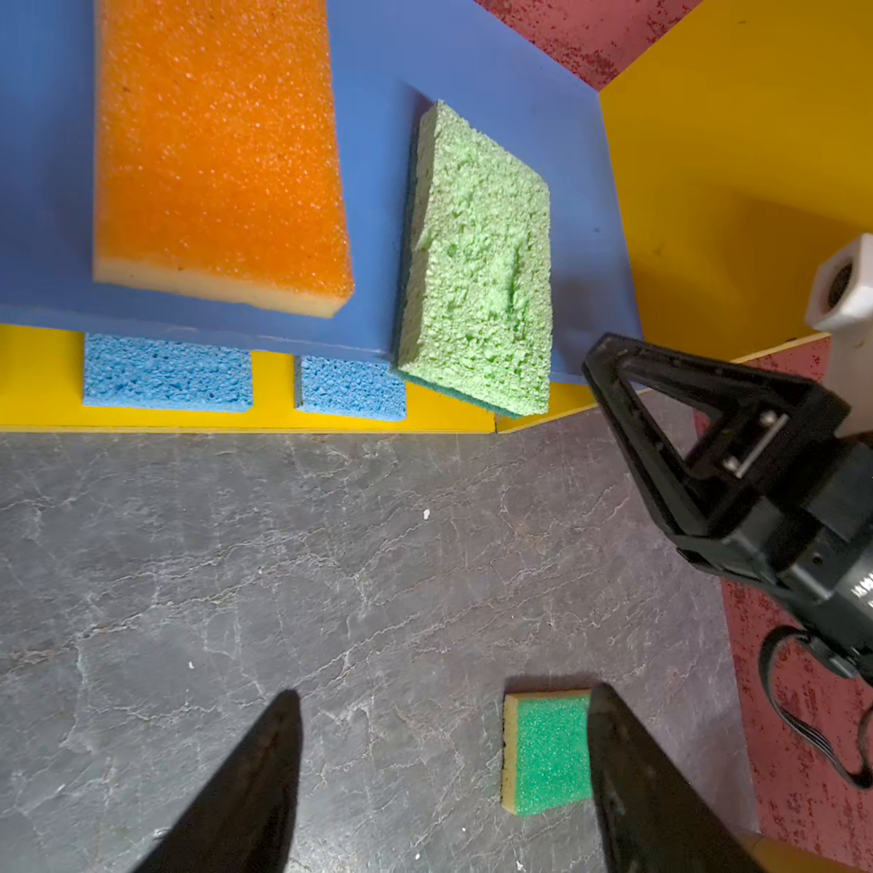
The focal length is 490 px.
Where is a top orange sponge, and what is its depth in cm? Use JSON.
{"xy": [220, 192], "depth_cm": 14.2}
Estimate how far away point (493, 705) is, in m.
0.370
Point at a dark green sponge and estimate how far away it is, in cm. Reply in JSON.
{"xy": [545, 716], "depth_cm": 37.5}
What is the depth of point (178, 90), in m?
0.139
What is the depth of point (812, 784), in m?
0.583
